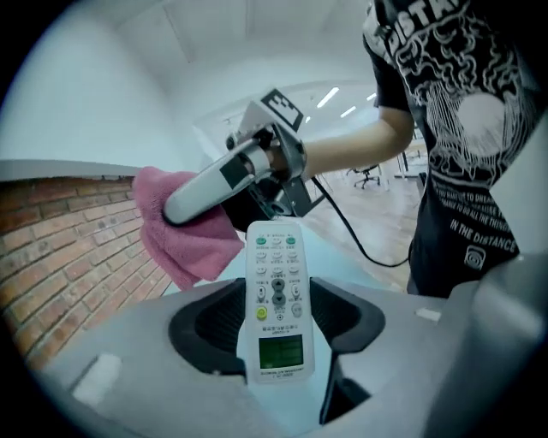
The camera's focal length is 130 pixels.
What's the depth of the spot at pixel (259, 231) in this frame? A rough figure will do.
11 cm
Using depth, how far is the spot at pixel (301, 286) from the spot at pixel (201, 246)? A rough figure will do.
9 cm
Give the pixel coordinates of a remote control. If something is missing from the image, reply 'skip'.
(276, 292)
